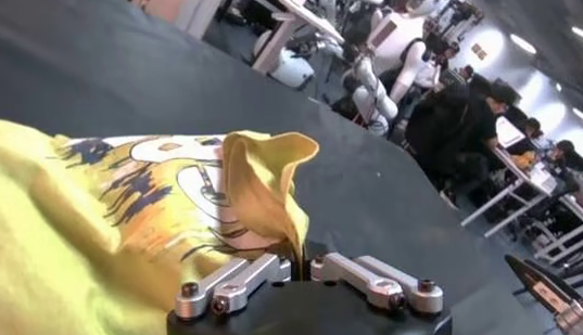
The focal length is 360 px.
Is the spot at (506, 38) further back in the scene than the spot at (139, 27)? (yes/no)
Yes
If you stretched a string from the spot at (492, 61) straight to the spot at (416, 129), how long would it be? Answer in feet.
Roughly 12.0 feet
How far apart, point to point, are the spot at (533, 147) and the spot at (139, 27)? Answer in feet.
Roughly 11.9 feet
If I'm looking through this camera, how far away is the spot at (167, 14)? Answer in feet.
Roughly 3.9 feet
